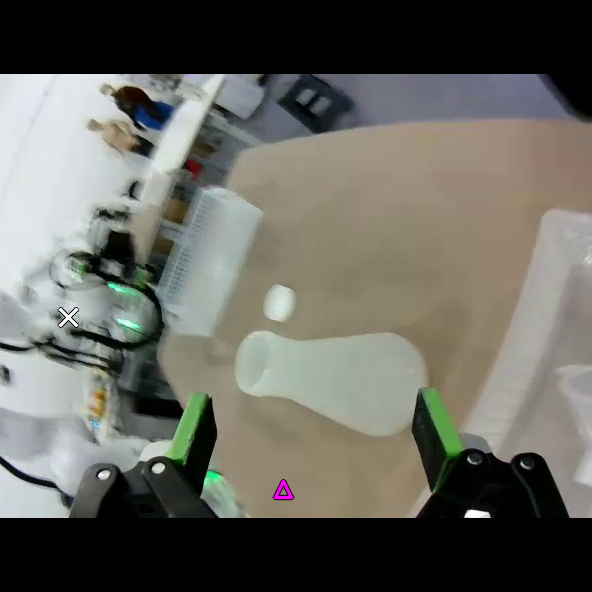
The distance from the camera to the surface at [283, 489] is 17 in.
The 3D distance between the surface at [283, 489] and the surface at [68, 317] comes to 21 in.
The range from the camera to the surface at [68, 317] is 25 in.
